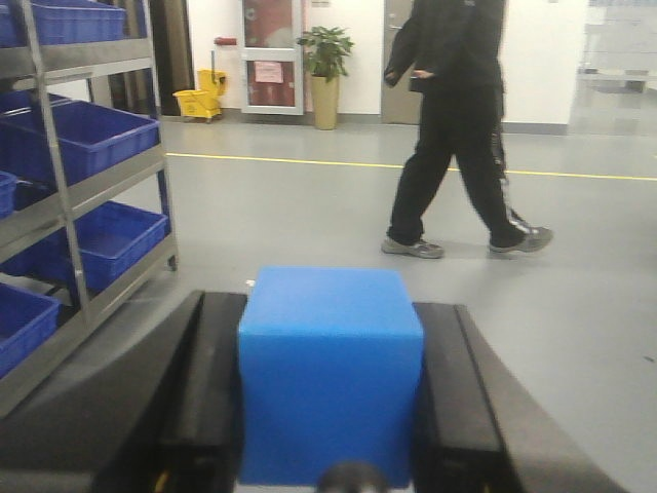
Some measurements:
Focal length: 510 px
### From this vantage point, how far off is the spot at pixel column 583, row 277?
7.0 ft

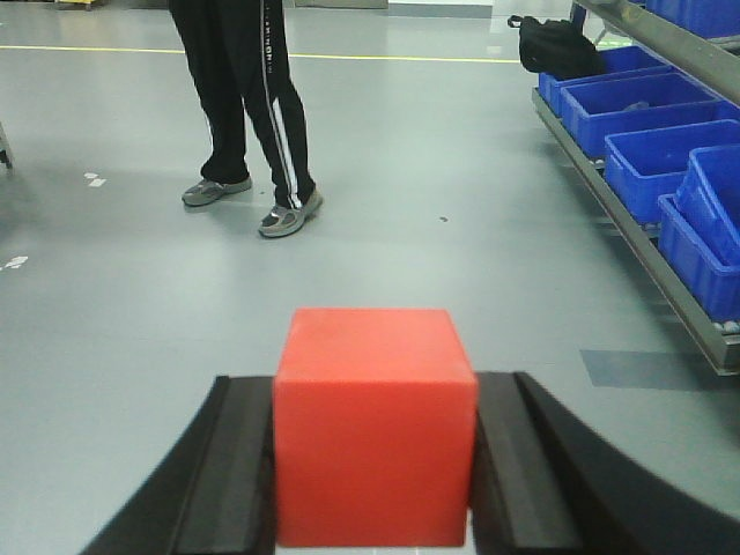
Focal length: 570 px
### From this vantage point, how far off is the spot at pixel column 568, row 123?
7.2 ft

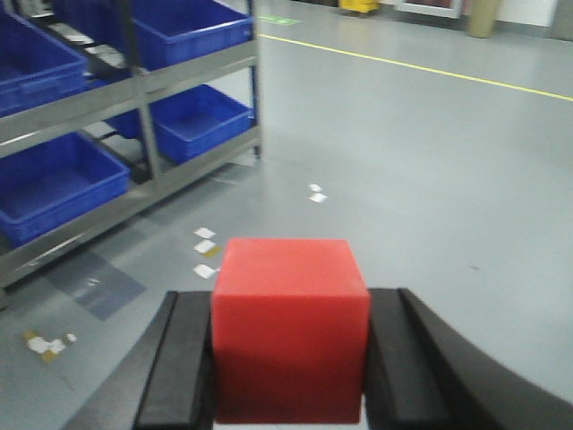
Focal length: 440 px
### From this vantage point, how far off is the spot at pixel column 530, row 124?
8.2 ft

